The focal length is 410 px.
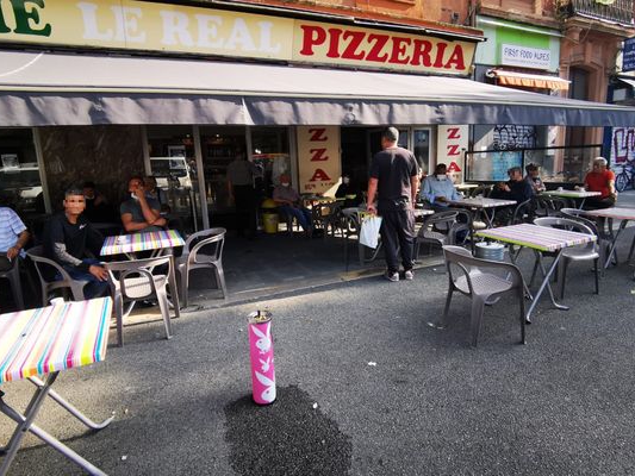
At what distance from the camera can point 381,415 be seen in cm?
245

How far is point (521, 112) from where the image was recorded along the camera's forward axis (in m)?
5.24

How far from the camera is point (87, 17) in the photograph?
548 cm

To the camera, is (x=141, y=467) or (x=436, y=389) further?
(x=436, y=389)

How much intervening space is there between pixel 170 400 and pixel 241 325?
45.7 inches

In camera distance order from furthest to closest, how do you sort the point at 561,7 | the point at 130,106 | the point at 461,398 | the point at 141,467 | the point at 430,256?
the point at 561,7 > the point at 430,256 > the point at 130,106 > the point at 461,398 > the point at 141,467

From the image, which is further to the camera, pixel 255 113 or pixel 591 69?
pixel 591 69

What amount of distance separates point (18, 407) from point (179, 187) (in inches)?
219

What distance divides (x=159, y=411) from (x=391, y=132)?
362 centimetres

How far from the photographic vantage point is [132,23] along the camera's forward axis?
18.9ft

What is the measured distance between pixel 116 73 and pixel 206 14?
2.43 meters

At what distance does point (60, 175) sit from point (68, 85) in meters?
3.90

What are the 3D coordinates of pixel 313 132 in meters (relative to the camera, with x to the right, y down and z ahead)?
(-0.08, -2.26, 8.77)

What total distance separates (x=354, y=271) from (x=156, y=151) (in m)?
4.51

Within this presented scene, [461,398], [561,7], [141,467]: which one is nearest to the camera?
[141,467]

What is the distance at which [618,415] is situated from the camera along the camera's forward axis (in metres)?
2.40

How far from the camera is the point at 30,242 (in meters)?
5.65

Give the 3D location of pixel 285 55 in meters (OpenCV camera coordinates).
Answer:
(-0.56, -3.18, 7.09)

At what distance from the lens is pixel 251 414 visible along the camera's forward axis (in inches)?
97.2

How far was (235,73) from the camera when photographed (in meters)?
5.40

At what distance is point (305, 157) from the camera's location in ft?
28.9

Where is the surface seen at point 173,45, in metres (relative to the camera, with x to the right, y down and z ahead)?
(-2.18, -2.90, 6.11)

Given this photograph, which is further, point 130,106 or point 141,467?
point 130,106
